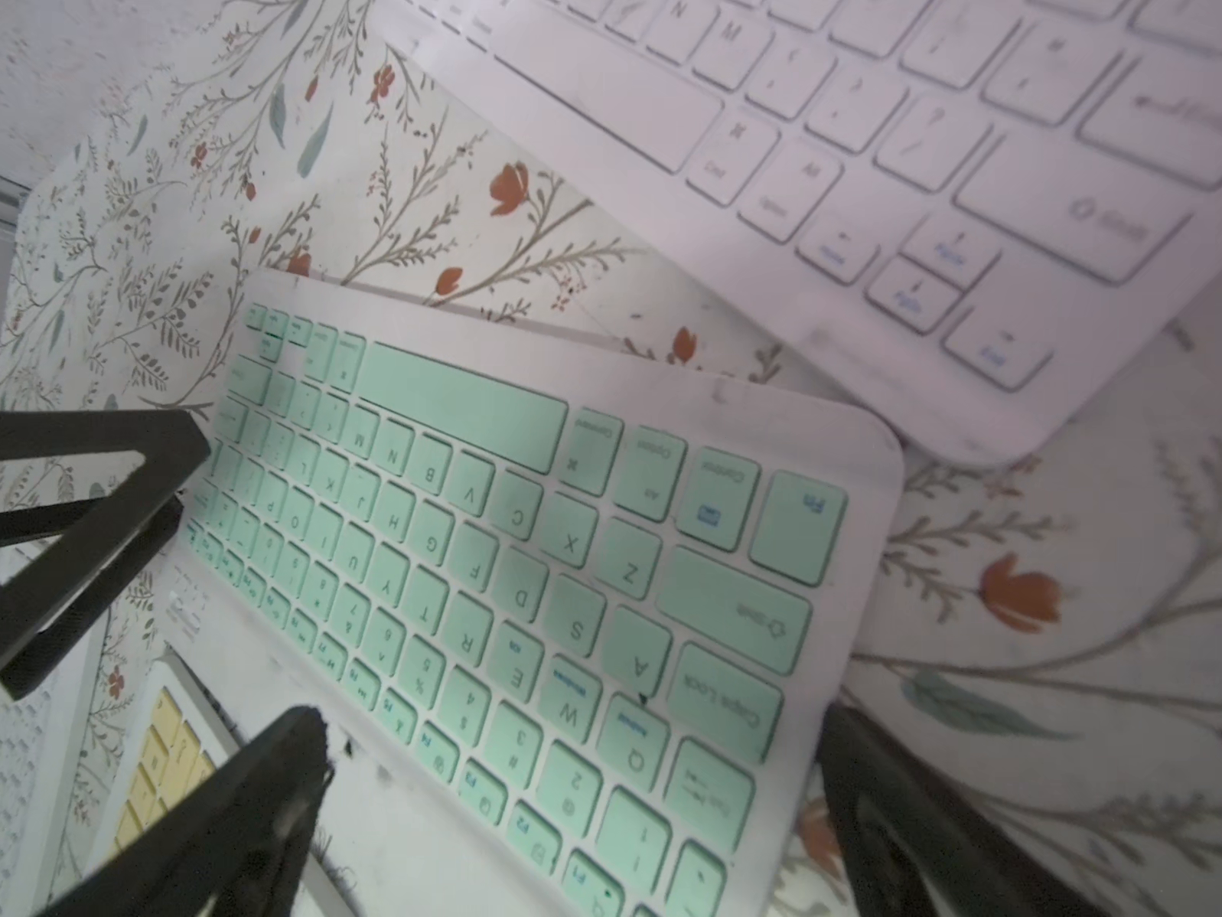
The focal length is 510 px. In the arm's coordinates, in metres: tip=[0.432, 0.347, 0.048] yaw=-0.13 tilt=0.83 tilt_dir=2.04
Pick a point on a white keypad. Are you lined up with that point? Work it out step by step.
White keypad: pixel (938, 134)
Where the gripper would land if lowered straight down: (639, 705)
Error right in the picture ≈ 0.068 m
Error up in the picture ≈ 0.109 m
Picture right, in the arm's axes = (cos(yaw), sin(yaw)) = (cos(-0.13), sin(-0.13)) = (0.992, -0.130)
Picture up, in the arm's axes = (-sin(yaw), cos(yaw)) = (0.130, 0.992)
Move = error right × picture right + error up × picture up = 0.068 × (0.992, -0.130) + 0.109 × (0.130, 0.992) = (0.082, 0.099) m
New position = tip + move = (0.432, 0.347) + (0.082, 0.099) = (0.514, 0.446) m
Distance to move = √(0.082² + 0.099²) = 0.129 m
Lined up (within 0.02 m)? 0.129 ≥ 0.02, so no
